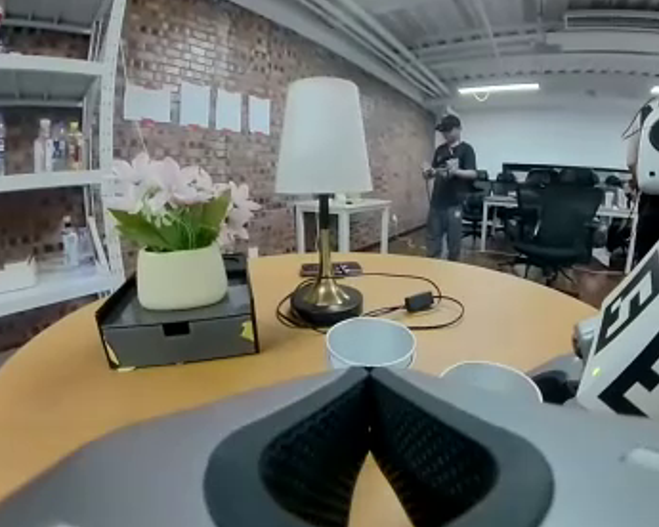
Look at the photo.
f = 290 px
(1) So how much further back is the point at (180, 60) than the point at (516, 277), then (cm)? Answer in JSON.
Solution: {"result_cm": 89}
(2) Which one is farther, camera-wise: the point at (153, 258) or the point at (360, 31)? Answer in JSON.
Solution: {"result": "point at (360, 31)"}
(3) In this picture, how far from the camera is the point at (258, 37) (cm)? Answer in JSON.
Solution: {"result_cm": 188}
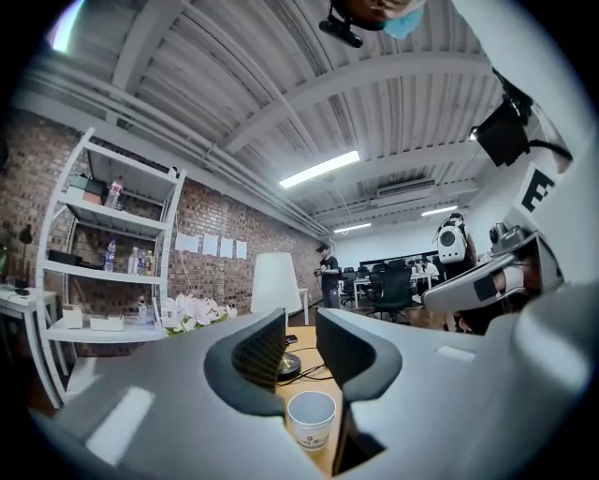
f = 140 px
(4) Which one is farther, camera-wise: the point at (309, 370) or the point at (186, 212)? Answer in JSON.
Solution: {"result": "point at (186, 212)"}
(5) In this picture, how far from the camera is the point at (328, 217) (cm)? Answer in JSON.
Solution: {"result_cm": 424}
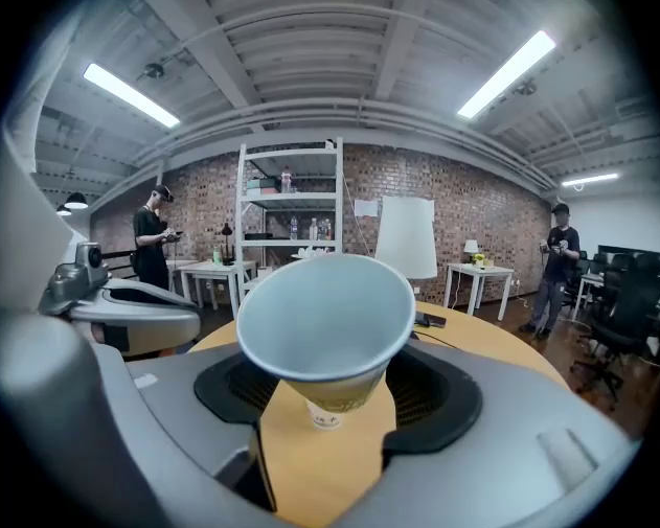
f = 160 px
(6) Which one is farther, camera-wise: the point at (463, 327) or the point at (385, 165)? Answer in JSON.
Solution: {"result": "point at (385, 165)"}
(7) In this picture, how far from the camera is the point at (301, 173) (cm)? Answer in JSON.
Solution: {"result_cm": 174}
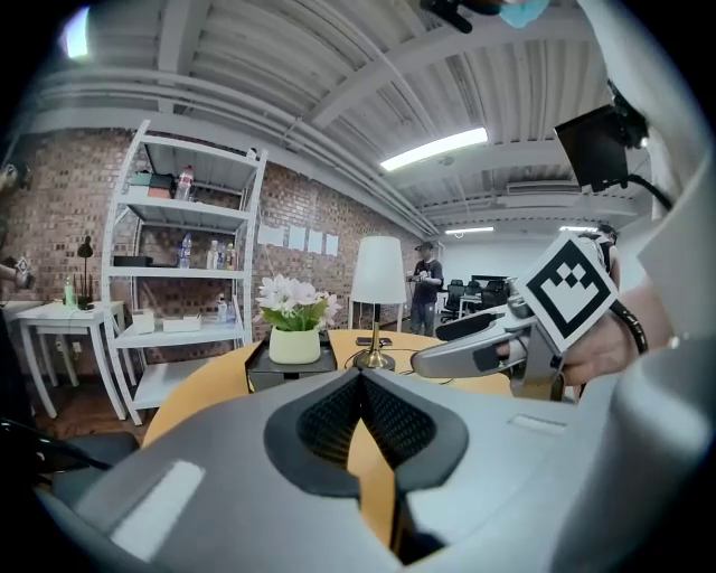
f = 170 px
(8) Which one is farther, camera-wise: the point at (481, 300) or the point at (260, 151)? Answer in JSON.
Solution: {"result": "point at (481, 300)"}
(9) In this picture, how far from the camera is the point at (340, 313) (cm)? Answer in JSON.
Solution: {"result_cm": 256}
